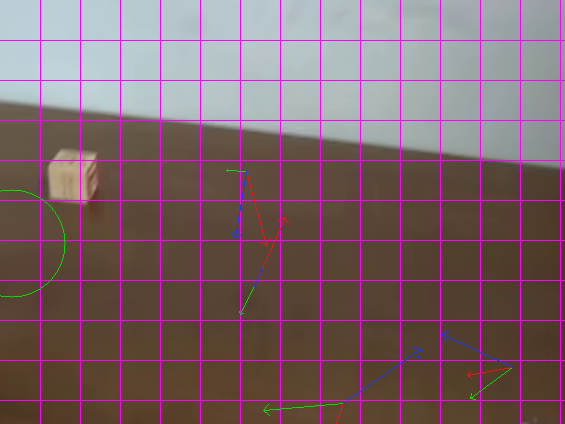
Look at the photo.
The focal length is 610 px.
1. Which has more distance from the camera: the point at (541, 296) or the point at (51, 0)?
point at (51, 0)
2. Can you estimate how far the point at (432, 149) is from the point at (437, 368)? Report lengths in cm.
31.9
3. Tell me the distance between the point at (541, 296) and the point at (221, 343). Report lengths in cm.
23.4
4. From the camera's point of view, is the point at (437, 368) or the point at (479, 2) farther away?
point at (479, 2)
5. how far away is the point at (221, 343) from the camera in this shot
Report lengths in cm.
36.0
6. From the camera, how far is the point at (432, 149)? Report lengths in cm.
64.3
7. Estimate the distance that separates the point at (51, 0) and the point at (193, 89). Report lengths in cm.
15.9
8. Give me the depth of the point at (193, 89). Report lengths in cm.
61.1
